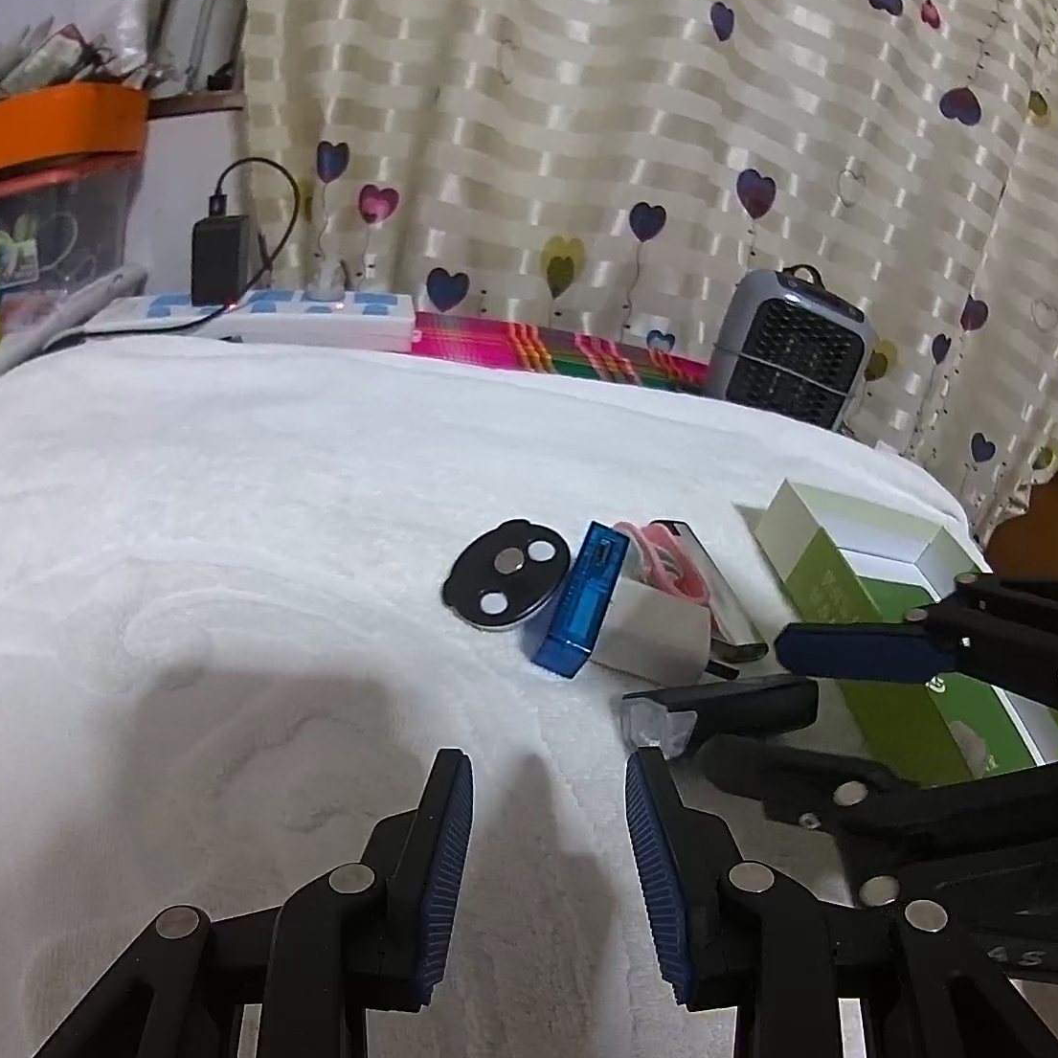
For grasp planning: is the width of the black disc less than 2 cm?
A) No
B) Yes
A) No

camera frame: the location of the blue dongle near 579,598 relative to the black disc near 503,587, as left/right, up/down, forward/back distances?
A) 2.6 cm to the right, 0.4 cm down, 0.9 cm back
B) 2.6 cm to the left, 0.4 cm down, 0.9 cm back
A) 2.6 cm to the right, 0.4 cm down, 0.9 cm back

